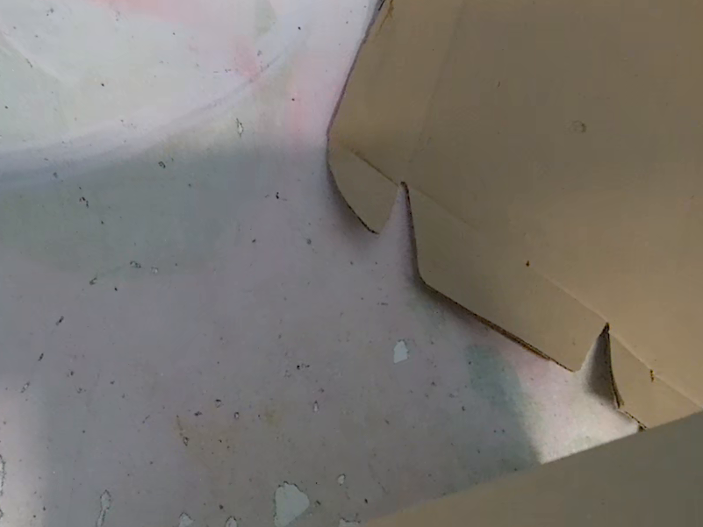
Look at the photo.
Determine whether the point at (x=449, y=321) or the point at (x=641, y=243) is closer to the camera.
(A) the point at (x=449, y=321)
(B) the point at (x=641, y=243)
(A)
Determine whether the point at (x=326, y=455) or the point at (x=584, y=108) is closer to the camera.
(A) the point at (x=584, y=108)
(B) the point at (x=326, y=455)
(B)
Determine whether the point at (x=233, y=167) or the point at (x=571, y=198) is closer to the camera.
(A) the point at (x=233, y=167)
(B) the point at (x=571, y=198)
(A)
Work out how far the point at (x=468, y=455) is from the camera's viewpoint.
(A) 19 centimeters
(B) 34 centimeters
(B)
